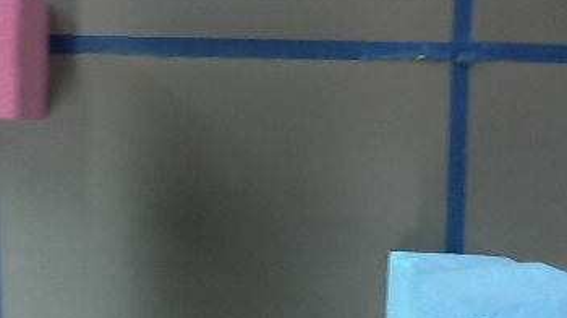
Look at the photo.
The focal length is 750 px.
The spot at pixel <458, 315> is 4.3 in above the table.
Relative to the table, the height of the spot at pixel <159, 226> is 0.0 in.
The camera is 16.7 in above the table.
